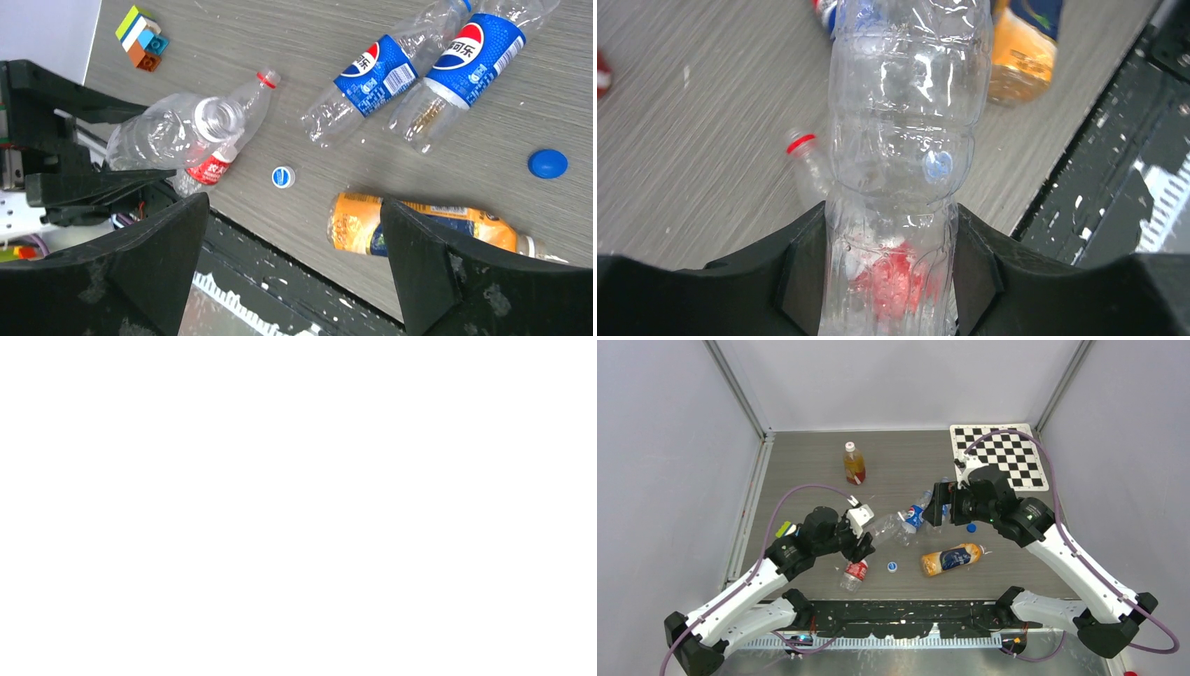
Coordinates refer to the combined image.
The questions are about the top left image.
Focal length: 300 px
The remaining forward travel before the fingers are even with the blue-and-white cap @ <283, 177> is 17.7 centimetres.
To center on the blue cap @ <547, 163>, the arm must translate right.
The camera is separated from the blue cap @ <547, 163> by 30.2 centimetres.
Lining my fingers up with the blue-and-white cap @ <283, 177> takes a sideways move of 1.8 centimetres to the left.
